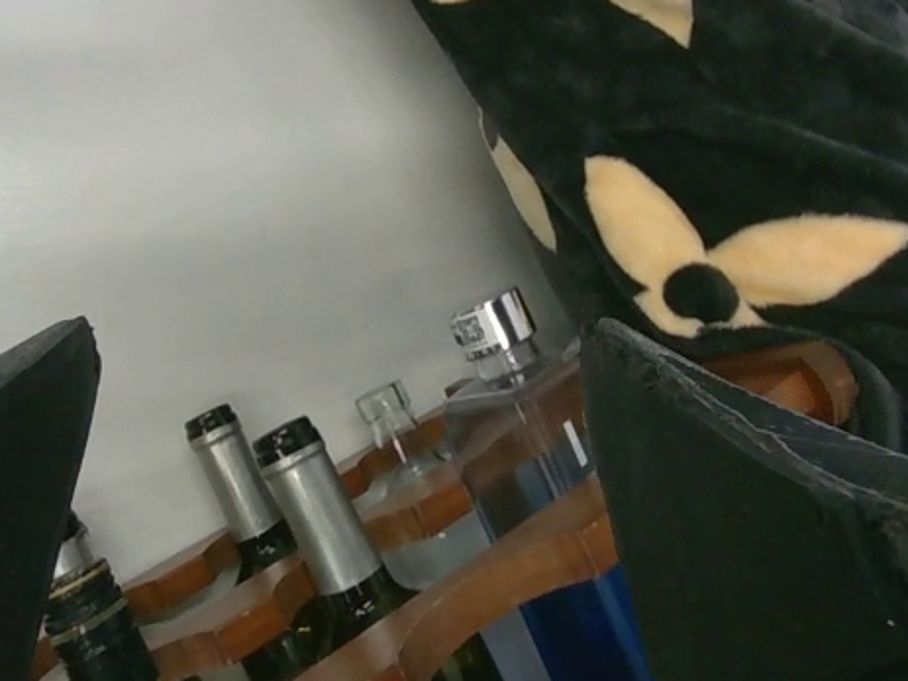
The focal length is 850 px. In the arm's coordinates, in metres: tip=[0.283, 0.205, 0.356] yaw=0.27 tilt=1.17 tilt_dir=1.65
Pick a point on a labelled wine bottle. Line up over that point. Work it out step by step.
Labelled wine bottle: pixel (357, 589)
Spot straight below the gripper: (75, 413)
Error right in the image: about 0.093 m
Error up in the image: about -0.073 m
Image right, in the arm's axes = (cos(yaw), sin(yaw)) = (cos(0.27), sin(0.27)) = (0.964, 0.267)
Image up, in the arm's axes = (-sin(yaw), cos(yaw)) = (-0.267, 0.964)
Move = error right * image right + error up * image up = 0.093 * (0.964, 0.267) + (-0.073) * (-0.267, 0.964) = (0.109, -0.046) m
New position = tip + move = (0.283, 0.205) + (0.109, -0.046) = (0.392, 0.159) m
Distance to move = sqrt(0.109^2 + (-0.046)^2) = 0.118 m
Already lined up (within 0.02 m)? 0.118 >= 0.02, so no
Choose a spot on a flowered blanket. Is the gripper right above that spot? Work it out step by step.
Flowered blanket: pixel (779, 189)
Spot straight below the gripper: (75, 413)
Error right in the image: about 0.255 m
Error up in the image: about 0.089 m
Image right, in the arm's axes = (cos(yaw), sin(yaw)) = (cos(0.27), sin(0.27)) = (0.964, 0.267)
Image up, in the arm's axes = (-sin(yaw), cos(yaw)) = (-0.267, 0.964)
Move = error right * image right + error up * image up = 0.255 * (0.964, 0.267) + 0.089 * (-0.267, 0.964) = (0.222, 0.154) m
New position = tip + move = (0.283, 0.205) + (0.222, 0.154) = (0.505, 0.359) m
Distance to move = sqrt(0.222^2 + 0.154^2) = 0.270 m
Lined up (within 0.02 m)? 0.270 >= 0.02, so no
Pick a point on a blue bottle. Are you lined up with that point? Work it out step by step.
Blue bottle: pixel (512, 415)
Spot straight below the gripper: (75, 413)
Error right in the image: about 0.148 m
Error up in the image: about -0.006 m
Image right, in the arm's axes = (cos(yaw), sin(yaw)) = (cos(0.27), sin(0.27)) = (0.964, 0.267)
Image up, in the arm's axes = (-sin(yaw), cos(yaw)) = (-0.267, 0.964)
Move = error right * image right + error up * image up = 0.148 * (0.964, 0.267) + (-0.006) * (-0.267, 0.964) = (0.144, 0.034) m
New position = tip + move = (0.283, 0.205) + (0.144, 0.034) = (0.427, 0.239) m
Distance to move = sqrt(0.144^2 + 0.034^2) = 0.148 m
Lined up (within 0.02 m)? 0.148 >= 0.02, so no
